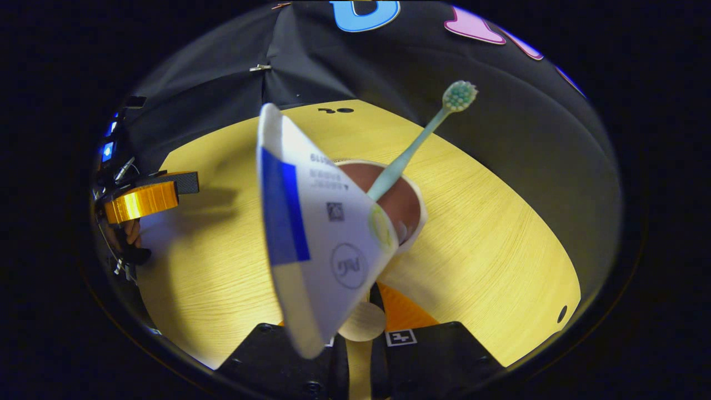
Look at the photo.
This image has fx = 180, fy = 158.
[INFO] depth of the surface at (360,98): 57 cm
[INFO] range to the surface at (489,162): 31 cm
[INFO] the surface at (248,190) camera range: 23 cm
[INFO] the surface at (420,164) depth estimate: 30 cm
[INFO] the surface at (472,165) depth (from camera): 31 cm
